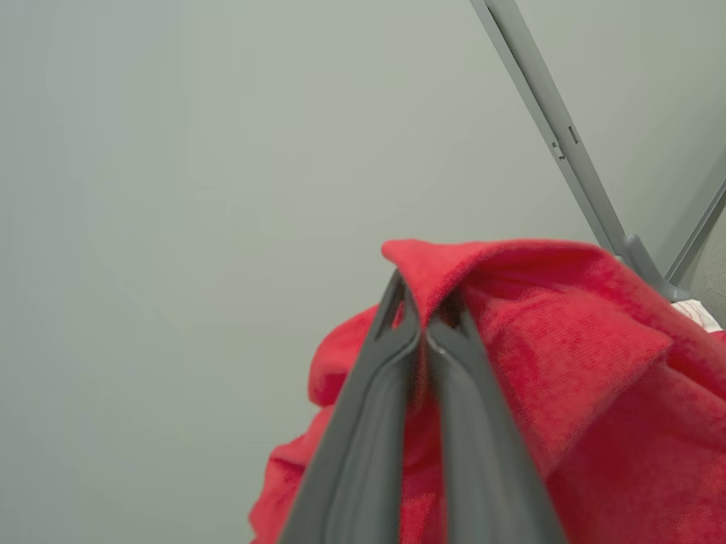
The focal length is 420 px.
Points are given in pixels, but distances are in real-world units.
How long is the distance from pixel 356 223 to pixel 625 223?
1.938ft

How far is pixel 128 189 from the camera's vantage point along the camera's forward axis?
418 mm

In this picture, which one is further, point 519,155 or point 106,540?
point 519,155

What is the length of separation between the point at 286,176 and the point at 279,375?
9.27 inches

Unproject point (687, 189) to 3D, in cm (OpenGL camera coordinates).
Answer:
(75.8, 19.2, -86.4)

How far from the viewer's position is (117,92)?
406 millimetres

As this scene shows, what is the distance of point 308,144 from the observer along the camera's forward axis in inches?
19.52

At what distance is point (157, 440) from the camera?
1.495 ft

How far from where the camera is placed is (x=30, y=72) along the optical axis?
0.375m

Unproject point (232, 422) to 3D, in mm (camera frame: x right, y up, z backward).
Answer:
(-145, -169, -488)

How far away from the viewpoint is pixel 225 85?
44.7 centimetres

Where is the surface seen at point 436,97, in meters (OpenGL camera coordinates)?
(0.106, 0.253, -0.574)

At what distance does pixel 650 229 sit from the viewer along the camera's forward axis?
812 mm

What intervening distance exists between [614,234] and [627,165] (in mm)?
146

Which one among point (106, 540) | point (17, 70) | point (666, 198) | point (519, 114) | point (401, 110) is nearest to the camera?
point (17, 70)

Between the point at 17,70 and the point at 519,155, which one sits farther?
the point at 519,155

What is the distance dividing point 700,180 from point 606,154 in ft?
1.228

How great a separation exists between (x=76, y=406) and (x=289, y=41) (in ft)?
1.450

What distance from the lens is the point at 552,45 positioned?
66.2 centimetres

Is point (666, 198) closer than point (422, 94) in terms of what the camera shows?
No

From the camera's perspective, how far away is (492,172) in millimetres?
631

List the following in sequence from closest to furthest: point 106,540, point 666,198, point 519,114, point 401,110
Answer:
point 106,540 < point 401,110 < point 519,114 < point 666,198

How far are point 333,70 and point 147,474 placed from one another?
1.634 feet
